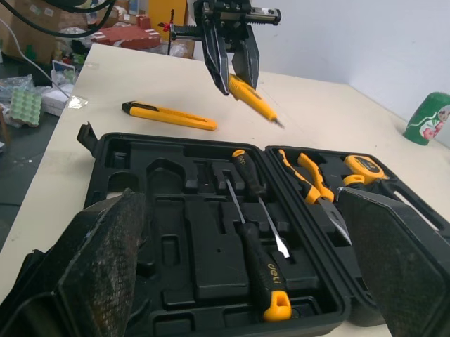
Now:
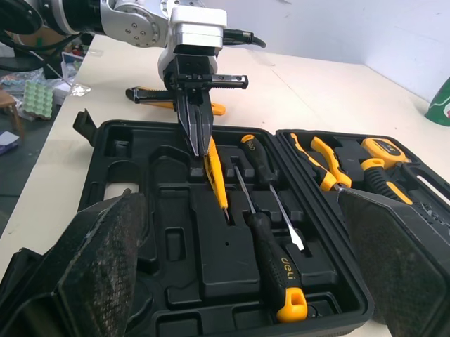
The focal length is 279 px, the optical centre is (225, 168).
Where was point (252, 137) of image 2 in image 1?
[243, 152]
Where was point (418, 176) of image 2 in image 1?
[394, 192]
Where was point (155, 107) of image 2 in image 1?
[151, 121]
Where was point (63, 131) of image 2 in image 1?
[61, 142]
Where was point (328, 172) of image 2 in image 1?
[312, 186]
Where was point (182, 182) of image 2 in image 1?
[177, 193]
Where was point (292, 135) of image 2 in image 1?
[280, 151]
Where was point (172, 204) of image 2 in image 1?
[168, 213]
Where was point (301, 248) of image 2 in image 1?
[287, 255]
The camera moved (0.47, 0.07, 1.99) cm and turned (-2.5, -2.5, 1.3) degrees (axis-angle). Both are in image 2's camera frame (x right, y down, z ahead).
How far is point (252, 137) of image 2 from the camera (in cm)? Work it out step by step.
Same point in image 1: (243, 152)
Lens distortion: small
Corrected for the turn = (243, 152) rotated by (2.5, 2.5, -1.3) degrees = (255, 139)
Disparity in x = 255 - 252 = 3 px, too small to triangulate
Depth ≈ 31.7 cm
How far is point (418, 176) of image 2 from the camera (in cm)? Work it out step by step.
Same point in image 1: (394, 192)
Lens distortion: small
Corrected for the turn = (394, 192) rotated by (2.5, 2.5, -1.3) degrees = (411, 176)
Disparity in x = 411 - 418 = -7 px, too small to triangulate
Depth ≈ 32.2 cm
